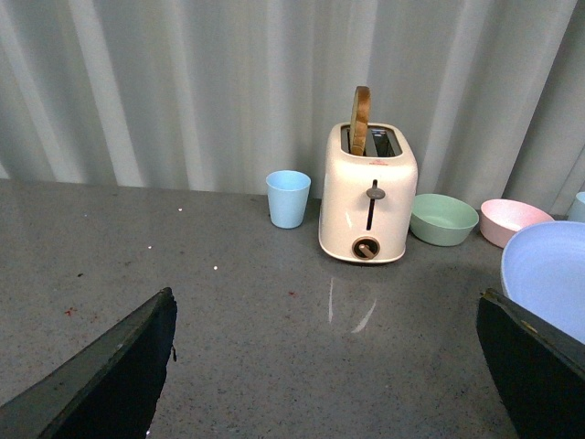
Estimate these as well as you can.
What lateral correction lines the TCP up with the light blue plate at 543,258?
Right by 25.3 cm.
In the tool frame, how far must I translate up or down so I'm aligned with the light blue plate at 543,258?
Down by 14.9 cm.
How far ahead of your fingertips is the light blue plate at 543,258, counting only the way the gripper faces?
About 23.1 cm.
